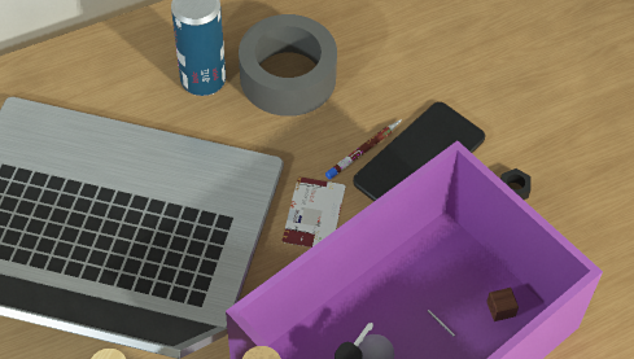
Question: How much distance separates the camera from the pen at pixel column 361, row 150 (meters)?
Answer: Roughly 1.4 meters.

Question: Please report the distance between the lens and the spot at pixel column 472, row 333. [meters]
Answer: Roughly 1.2 meters.

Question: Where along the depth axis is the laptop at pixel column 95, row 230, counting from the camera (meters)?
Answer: Roughly 1.3 meters.

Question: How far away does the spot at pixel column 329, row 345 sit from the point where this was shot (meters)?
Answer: Roughly 1.2 meters.

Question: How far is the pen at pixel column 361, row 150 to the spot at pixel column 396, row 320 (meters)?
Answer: Roughly 0.2 meters.

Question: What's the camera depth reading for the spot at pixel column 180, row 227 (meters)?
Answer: Roughly 1.3 meters.

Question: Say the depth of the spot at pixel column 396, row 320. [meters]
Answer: Roughly 1.3 meters.

